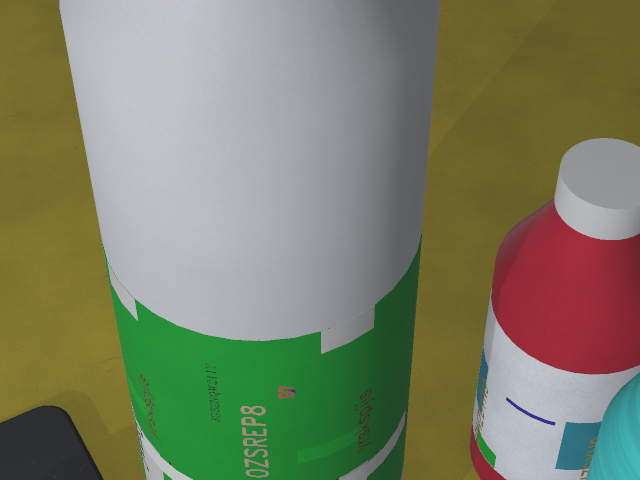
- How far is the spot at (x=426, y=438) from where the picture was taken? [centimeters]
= 49.6
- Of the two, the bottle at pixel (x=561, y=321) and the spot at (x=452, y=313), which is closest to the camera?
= bottle at pixel (x=561, y=321)
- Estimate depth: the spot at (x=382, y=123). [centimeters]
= 29.3
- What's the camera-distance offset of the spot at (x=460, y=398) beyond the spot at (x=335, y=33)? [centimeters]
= 23.5
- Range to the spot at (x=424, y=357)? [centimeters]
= 52.2
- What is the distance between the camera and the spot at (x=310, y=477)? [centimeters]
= 38.1
